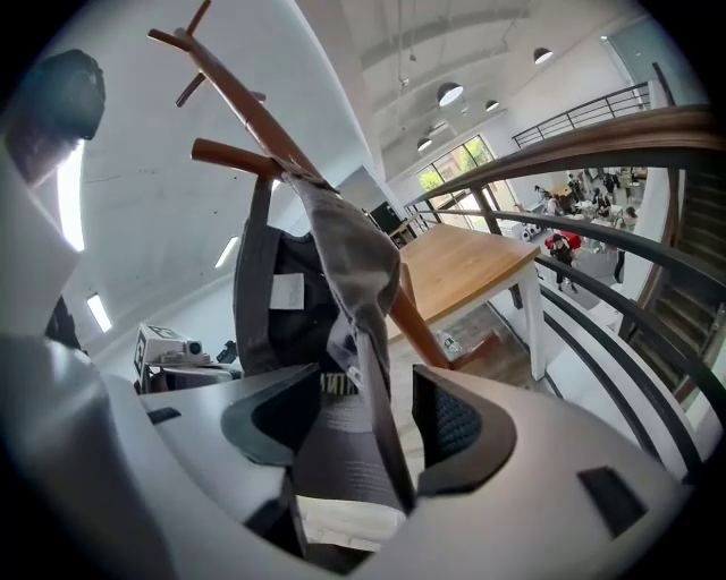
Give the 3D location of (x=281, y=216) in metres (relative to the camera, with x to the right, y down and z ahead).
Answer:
(-1.956, -1.636, 3.744)

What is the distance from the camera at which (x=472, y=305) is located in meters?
0.448

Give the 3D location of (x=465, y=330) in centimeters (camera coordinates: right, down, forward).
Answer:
(82.8, 36.9, 123.6)

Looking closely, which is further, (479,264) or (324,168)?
(324,168)

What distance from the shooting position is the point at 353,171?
3.346 metres

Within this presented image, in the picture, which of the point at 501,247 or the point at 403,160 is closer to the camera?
the point at 501,247

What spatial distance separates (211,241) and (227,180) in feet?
5.987

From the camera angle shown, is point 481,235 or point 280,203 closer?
point 481,235

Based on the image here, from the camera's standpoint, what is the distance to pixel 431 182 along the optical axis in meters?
4.771

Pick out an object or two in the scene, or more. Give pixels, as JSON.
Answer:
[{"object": "coat rack", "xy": [245, 112]}, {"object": "grey cap", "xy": [347, 255]}]

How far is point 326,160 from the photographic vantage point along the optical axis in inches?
124.60

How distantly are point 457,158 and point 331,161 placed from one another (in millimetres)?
4330

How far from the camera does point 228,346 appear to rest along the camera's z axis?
3516 mm

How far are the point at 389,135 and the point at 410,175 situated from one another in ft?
4.317

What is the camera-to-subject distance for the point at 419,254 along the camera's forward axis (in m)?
1.022

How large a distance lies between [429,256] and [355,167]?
3449 mm

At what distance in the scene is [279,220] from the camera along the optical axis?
3.775m

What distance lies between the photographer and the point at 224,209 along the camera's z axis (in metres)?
2.929
